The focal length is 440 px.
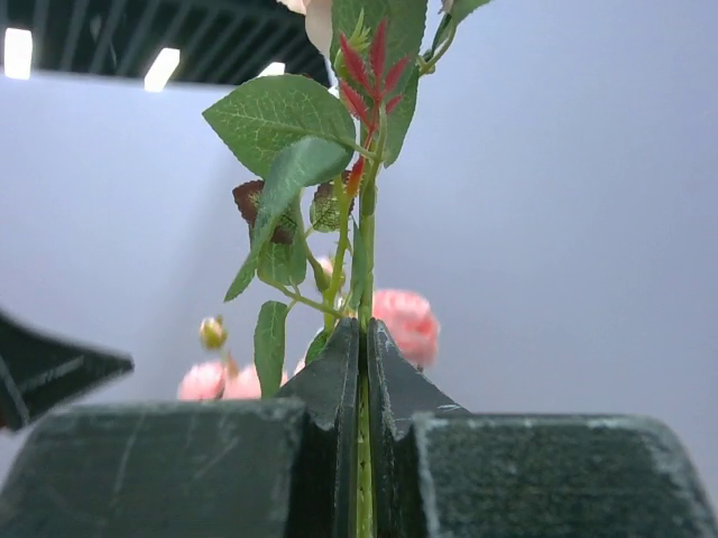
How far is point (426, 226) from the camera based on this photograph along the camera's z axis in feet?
2.545

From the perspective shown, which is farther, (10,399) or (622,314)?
(622,314)

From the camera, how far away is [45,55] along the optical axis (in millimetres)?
2449

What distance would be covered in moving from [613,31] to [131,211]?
72.4cm

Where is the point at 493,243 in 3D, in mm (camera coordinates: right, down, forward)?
(197, -51, 697)

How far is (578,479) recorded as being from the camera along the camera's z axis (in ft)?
0.100

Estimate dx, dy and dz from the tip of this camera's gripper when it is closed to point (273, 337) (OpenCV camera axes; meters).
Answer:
(-0.028, 0.001, -0.014)

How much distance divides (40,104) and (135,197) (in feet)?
0.559

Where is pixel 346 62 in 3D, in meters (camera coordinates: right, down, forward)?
(-0.006, -0.062, 0.126)

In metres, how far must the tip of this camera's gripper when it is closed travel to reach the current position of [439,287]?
0.632

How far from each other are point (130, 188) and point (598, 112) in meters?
0.672

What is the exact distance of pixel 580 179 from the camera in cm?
60.4

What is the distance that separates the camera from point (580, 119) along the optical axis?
602mm

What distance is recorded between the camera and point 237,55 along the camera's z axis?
340.0cm

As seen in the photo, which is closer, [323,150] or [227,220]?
[323,150]

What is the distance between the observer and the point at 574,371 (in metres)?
0.632

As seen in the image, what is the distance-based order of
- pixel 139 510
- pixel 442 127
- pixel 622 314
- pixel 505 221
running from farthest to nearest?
pixel 442 127 > pixel 505 221 > pixel 622 314 > pixel 139 510

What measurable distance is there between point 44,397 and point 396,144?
0.971 ft

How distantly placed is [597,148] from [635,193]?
0.079 m

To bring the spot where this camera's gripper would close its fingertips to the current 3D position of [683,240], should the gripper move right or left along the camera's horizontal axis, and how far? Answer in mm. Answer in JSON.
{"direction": "right", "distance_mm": 384}

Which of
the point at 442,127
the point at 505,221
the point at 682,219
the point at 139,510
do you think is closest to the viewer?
the point at 139,510

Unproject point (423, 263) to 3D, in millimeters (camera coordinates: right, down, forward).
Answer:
(99, -21, 786)

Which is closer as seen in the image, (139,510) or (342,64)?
(139,510)

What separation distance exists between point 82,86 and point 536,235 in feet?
2.304

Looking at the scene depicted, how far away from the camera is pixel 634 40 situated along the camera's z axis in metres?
0.581

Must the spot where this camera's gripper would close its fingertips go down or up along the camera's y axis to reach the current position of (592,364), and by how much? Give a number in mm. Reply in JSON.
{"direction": "down", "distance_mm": 107}

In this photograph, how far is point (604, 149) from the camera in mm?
584
